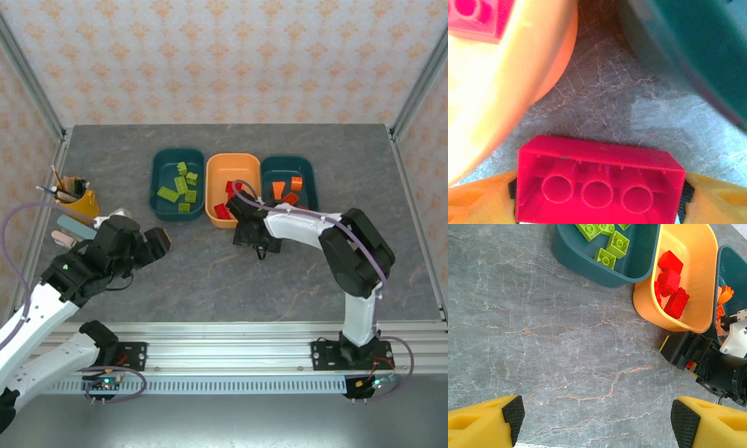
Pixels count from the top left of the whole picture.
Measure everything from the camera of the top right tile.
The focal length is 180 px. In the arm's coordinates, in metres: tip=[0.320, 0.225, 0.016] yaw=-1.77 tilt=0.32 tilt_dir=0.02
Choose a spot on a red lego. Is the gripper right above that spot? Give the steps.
Red lego: at (597, 182)
Going straight down, the gripper lands at: (600, 179)
Gap right in the picture ≈ 0.000 m
Gap up in the picture ≈ 0.009 m
Picture right, in the arm's axes = (cos(yaw), sin(yaw)) = (cos(-1.77), sin(-1.77)) = (-0.198, -0.980)
Picture up, in the arm's axes = (-sin(yaw), cos(yaw)) = (0.980, -0.198)
Move = gap right × picture right + gap up × picture up = 0.000 × (-0.198, -0.980) + 0.009 × (0.980, -0.198) = (0.009, -0.002) m
New position = tip + move = (0.320, 0.225) + (0.009, -0.002) = (0.329, 0.223) m
Length of the move = √(0.009² + (-0.002)²) = 0.009 m
Lined up (within 0.02 m)? 0.009 < 0.02, so yes
